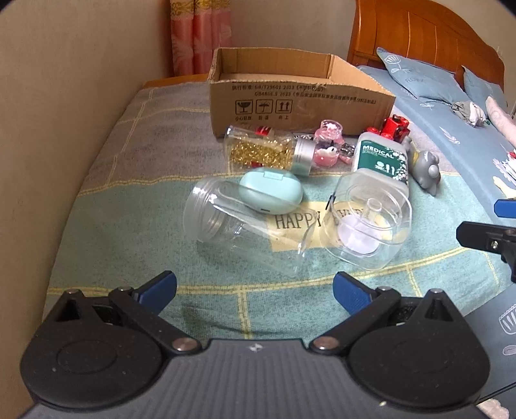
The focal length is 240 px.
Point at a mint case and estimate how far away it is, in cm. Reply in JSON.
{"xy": [271, 191], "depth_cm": 21.2}
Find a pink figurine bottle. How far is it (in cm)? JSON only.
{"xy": [329, 143], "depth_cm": 24.9}
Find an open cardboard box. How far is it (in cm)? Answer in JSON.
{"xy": [299, 93], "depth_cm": 25.7}
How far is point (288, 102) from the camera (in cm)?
26.5
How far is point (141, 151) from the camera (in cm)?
27.4
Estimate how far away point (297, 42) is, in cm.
113.9
